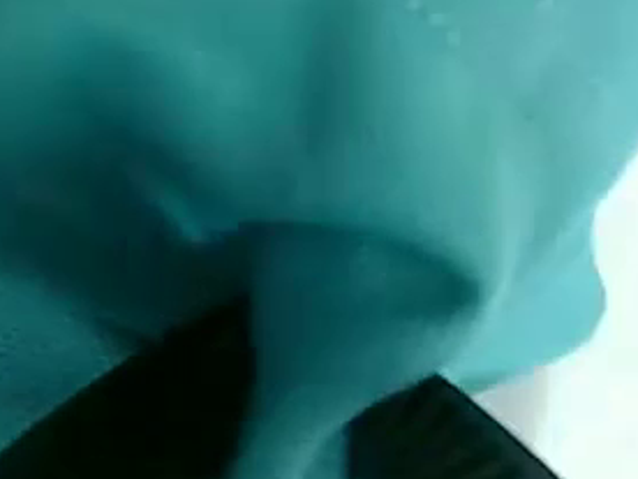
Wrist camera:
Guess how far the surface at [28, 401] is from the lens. 141 mm.
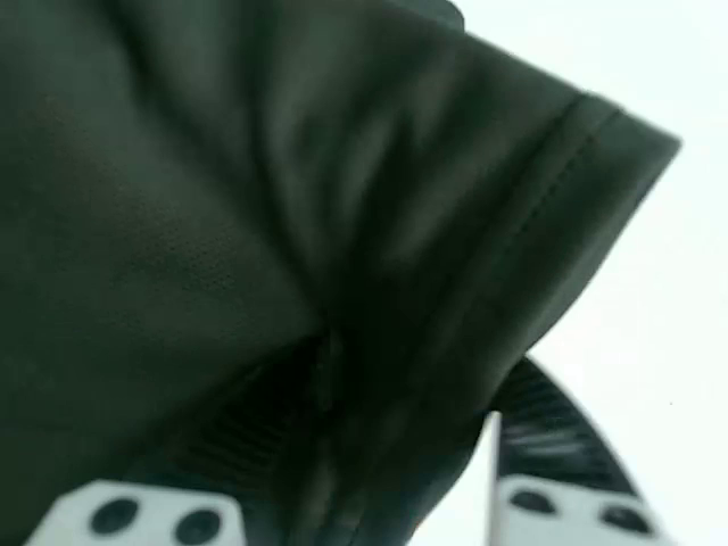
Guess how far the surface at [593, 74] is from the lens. 231 mm.
